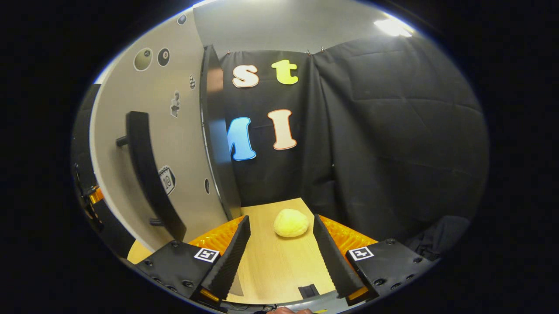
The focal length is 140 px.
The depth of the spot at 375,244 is 61 millimetres.
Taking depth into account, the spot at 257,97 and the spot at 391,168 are 955 millimetres apart.
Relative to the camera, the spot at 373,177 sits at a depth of 676 millimetres.
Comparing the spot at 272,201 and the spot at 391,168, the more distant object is the spot at 272,201.
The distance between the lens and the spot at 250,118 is 853 millimetres.
